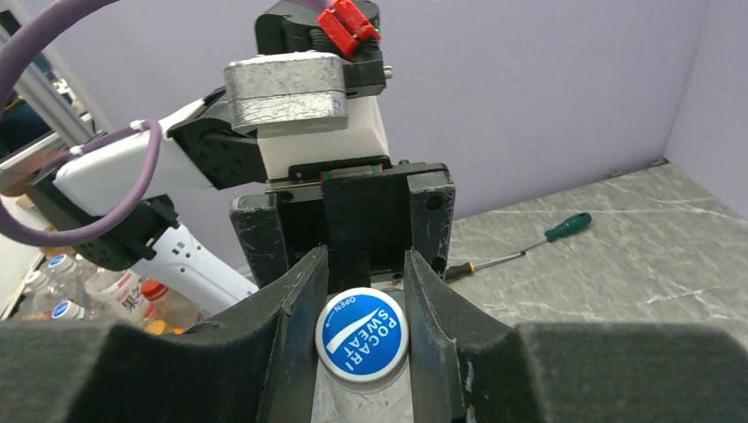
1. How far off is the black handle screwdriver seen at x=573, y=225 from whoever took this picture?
684 mm.
